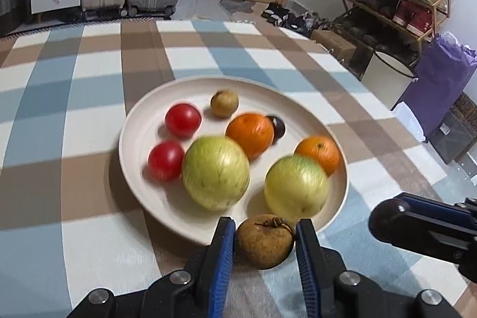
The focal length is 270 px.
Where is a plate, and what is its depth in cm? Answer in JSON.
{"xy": [130, 125], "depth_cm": 24.6}
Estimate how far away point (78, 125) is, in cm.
25.8
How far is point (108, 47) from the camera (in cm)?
38.2
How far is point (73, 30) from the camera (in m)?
0.397
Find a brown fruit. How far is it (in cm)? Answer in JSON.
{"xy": [265, 241], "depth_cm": 13.0}
